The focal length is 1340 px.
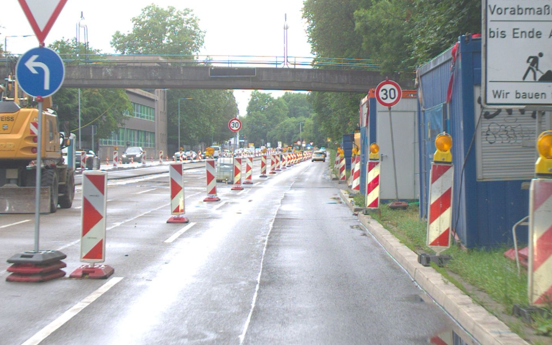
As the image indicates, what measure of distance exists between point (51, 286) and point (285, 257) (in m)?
4.57

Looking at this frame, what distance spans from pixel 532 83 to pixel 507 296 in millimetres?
3115

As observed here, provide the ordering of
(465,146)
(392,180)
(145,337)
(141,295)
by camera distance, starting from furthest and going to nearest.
1. (392,180)
2. (465,146)
3. (141,295)
4. (145,337)

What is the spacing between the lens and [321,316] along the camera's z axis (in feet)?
41.1

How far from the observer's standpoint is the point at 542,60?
48.2 ft

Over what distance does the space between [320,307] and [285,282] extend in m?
2.27

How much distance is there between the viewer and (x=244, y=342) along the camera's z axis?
35.4 ft

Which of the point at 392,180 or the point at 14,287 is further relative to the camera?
the point at 392,180

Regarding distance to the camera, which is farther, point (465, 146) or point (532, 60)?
point (465, 146)

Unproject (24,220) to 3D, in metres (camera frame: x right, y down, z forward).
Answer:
(-5.01, 0.96, 26.79)

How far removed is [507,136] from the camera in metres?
17.2

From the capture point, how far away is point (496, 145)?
17181 millimetres

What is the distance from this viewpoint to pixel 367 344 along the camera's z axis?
10.8 meters

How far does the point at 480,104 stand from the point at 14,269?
6.23 metres

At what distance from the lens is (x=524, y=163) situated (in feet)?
56.3

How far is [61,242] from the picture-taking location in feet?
69.9

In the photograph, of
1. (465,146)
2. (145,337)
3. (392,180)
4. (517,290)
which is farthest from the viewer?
(392,180)

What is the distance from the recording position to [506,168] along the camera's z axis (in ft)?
56.4

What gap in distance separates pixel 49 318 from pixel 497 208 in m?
6.97

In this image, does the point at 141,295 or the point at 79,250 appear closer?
the point at 141,295

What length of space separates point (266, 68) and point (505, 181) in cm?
5343

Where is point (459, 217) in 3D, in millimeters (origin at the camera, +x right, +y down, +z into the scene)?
(2251, 546, 16451)

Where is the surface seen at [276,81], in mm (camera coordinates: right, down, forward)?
(41, -4765, 70723)
